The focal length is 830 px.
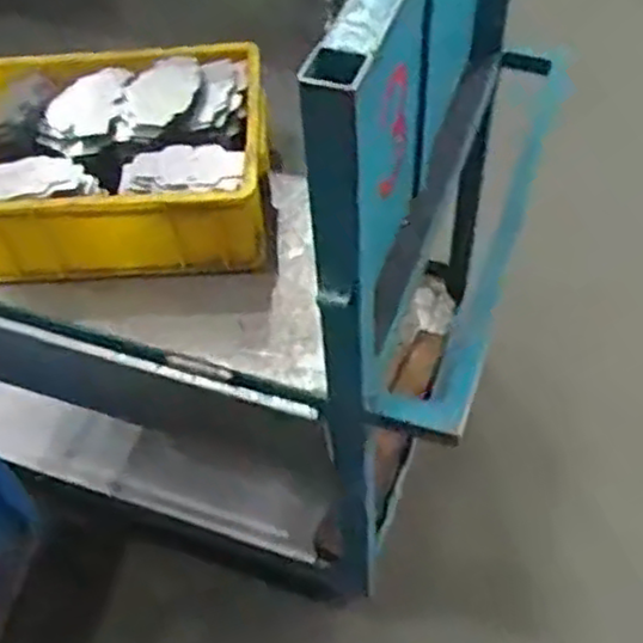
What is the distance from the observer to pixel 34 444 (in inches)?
58.58

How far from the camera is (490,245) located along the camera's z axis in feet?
5.115

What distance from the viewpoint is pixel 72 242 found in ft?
3.125

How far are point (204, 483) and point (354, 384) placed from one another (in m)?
0.732

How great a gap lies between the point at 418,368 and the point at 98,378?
787mm

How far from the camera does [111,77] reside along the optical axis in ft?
3.301

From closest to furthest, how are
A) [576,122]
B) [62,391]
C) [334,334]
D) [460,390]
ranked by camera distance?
[334,334]
[460,390]
[62,391]
[576,122]

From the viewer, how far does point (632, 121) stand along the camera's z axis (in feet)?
4.381

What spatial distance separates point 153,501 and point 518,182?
0.844 meters

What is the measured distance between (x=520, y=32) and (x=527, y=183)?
0.308 metres

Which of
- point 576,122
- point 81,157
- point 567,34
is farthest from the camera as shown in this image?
point 576,122

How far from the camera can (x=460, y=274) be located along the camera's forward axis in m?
1.610

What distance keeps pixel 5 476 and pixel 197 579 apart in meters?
0.605

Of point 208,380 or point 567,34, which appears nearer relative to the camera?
point 208,380

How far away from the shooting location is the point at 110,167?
0.976m

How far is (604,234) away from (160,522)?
0.947 meters

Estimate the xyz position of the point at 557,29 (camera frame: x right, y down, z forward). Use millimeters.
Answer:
(345, -427, 1214)

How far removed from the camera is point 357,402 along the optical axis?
2.716 feet

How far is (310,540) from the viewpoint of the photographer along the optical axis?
55.19 inches

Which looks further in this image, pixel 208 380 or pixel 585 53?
pixel 585 53

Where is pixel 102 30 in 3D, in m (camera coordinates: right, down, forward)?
(-0.434, -0.575, 1.652)

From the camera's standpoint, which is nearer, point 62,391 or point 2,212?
point 2,212

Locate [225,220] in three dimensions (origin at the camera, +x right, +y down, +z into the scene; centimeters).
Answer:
(-10.9, -11.4, 94.4)
